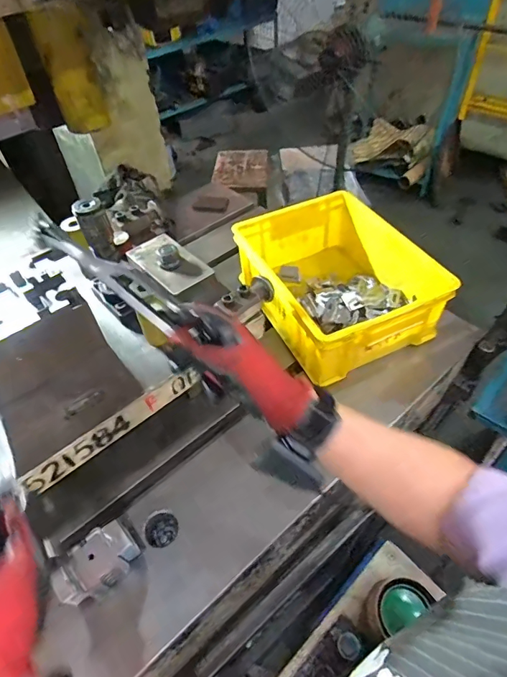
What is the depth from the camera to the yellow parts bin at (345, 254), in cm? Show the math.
Edge pixels: (295, 204), (398, 350)
True size parallel to the image plane ≈ 32.7 cm
Size in pixels = √((398 − 295)² + (350 − 204)²) = 179 px
Focal length ≈ 420 px
Distance = focal length × true size ÷ size in pixels = 420 × 32.7 ÷ 179 = 76.7 cm
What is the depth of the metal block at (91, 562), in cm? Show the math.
Edge pixels: (58, 600), (134, 530)
True size parallel to the image plane ≈ 12.4 cm
Size in pixels = √((134 − 58)² + (600 − 530)²) = 103 px
Distance = focal length × true size ÷ size in pixels = 420 × 12.4 ÷ 103 = 50.6 cm
